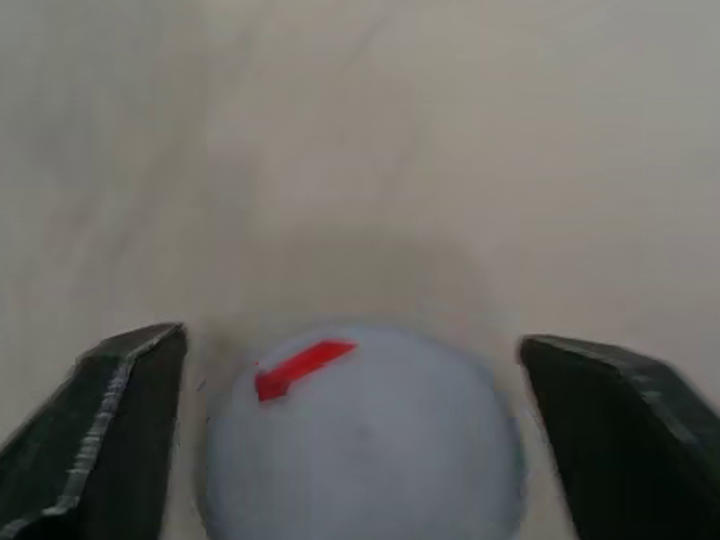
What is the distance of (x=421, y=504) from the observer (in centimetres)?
8.9

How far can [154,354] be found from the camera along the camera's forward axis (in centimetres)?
8.7

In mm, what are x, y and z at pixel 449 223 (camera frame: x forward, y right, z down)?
(127, 17, -9)

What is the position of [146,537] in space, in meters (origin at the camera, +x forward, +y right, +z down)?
(0.076, -0.026, 0.033)

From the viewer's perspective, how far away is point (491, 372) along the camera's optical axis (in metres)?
0.117

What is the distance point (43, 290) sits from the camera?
0.114 m

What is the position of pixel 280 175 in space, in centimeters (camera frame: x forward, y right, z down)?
(12.8, -1.6, -1.9)

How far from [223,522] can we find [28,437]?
3.8 cm

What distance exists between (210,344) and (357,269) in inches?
1.21

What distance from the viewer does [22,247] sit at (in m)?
0.116

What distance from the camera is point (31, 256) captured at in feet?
0.379

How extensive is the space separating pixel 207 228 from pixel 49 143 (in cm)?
3.7

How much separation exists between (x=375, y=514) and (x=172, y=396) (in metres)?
0.034

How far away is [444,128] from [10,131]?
0.289 feet

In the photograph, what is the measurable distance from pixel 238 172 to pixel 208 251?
1.8 centimetres

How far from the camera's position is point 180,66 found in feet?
0.442

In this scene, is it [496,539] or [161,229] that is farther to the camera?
[161,229]

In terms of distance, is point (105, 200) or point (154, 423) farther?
point (105, 200)

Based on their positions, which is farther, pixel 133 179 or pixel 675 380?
pixel 133 179

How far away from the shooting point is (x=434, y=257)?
12.5cm

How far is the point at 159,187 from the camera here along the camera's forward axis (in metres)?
0.124
